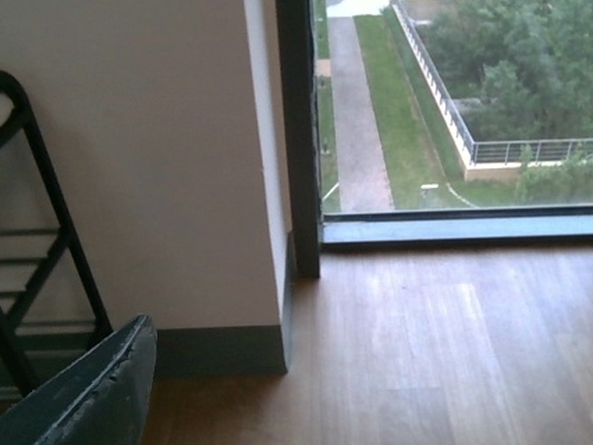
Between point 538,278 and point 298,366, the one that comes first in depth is point 298,366.
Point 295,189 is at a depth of 36.5 inches.
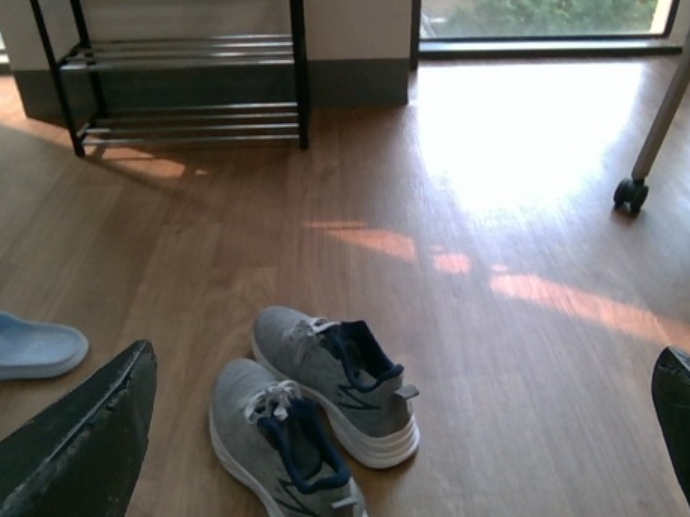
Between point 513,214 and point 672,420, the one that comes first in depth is point 672,420.
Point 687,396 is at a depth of 3.5 inches.
